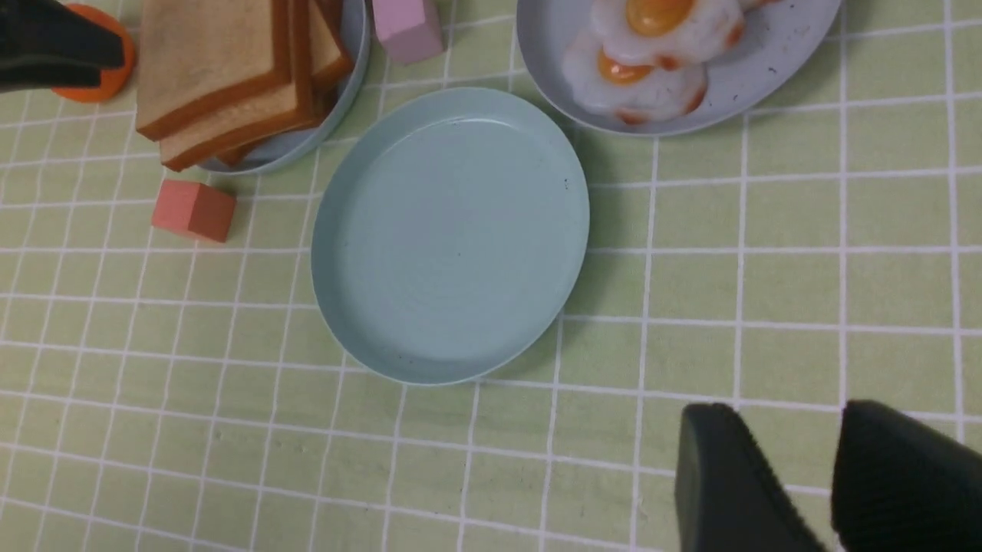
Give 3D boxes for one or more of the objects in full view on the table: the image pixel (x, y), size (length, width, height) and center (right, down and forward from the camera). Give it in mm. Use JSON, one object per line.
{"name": "red cube", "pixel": [193, 210], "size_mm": [38, 36, 34], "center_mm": [-210, -44, 504]}

